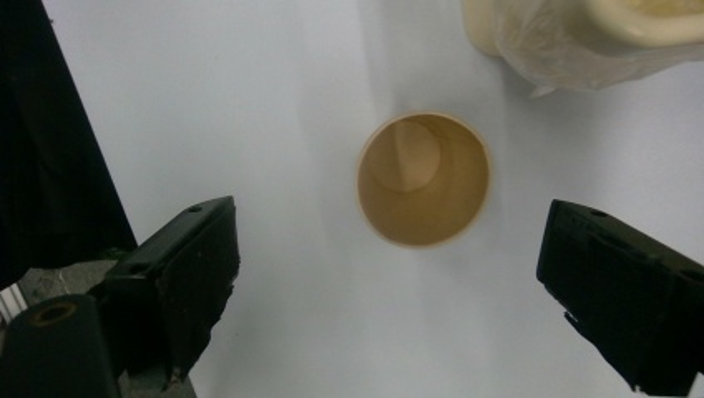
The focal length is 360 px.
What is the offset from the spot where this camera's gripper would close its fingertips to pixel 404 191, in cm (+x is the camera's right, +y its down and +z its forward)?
(3.1, -1.2, 16.0)

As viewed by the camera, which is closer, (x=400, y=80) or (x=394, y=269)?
(x=400, y=80)

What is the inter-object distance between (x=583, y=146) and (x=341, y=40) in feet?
0.625

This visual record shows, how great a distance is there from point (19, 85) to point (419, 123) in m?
0.279

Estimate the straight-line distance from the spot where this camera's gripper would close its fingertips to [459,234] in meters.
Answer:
0.099

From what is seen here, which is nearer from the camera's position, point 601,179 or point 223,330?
point 601,179

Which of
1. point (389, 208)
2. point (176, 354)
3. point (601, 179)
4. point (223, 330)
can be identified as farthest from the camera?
point (223, 330)

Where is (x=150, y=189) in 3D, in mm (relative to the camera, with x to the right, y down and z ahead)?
(-156, -7, 279)

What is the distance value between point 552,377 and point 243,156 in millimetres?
330

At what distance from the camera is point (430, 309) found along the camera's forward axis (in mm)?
306

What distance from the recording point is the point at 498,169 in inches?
10.59

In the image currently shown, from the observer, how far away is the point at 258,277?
30.0cm

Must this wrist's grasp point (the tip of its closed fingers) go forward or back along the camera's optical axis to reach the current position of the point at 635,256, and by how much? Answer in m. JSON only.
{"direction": "back", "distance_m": 0.047}

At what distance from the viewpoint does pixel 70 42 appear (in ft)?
0.816

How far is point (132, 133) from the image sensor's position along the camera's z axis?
267 millimetres

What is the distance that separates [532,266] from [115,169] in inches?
13.25

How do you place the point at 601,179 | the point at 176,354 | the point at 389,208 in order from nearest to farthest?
the point at 176,354, the point at 389,208, the point at 601,179

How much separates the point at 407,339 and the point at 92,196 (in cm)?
28.7

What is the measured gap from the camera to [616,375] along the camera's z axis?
1.057 ft

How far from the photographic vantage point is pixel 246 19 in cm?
24.2

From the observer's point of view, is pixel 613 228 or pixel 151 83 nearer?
pixel 613 228

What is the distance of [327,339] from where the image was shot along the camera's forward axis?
1.041ft

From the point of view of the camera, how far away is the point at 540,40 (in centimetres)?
14.2

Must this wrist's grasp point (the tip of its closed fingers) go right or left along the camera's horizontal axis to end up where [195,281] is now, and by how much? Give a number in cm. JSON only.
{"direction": "left", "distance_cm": 3.7}

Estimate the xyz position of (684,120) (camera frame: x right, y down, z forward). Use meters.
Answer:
(0.237, -0.056, 0.255)

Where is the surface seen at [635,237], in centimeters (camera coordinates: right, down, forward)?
(5.5, 0.8, 7.0)

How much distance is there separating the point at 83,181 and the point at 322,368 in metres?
0.253
